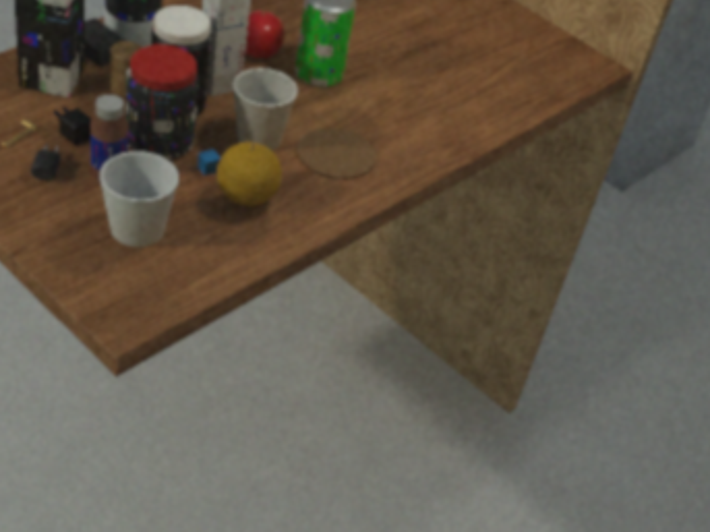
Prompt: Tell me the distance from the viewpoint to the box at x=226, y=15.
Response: 4.7 feet

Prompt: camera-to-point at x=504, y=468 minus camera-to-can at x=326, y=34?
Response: 2.1 feet

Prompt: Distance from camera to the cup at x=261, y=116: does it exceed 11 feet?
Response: Nope

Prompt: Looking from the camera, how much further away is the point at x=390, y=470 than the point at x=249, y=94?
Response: 2.1 feet

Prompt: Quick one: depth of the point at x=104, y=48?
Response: 5.0 feet

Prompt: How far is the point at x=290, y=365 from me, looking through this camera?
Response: 7.4 feet

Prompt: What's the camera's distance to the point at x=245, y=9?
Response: 4.7 feet

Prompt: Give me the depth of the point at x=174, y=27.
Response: 4.5 feet

